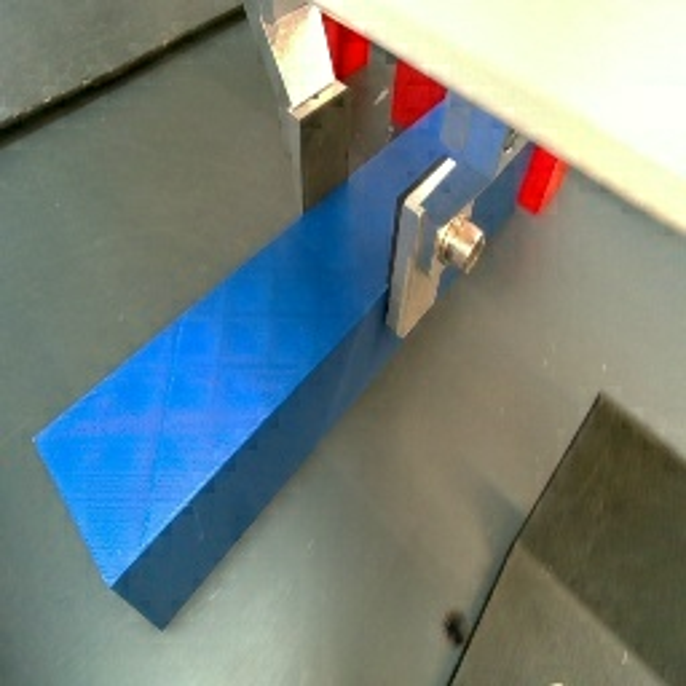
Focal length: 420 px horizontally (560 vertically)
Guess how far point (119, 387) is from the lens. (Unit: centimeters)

The camera is 12.5 cm from point (119, 387).

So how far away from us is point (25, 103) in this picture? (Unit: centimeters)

That's 22.2 cm.

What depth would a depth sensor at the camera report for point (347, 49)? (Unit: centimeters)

It's 25.6 cm away.

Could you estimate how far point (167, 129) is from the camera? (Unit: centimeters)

I'd estimate 23.1 cm.

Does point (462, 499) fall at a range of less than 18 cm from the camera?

Yes

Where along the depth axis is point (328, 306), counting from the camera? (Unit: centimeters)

14.4 cm or so.

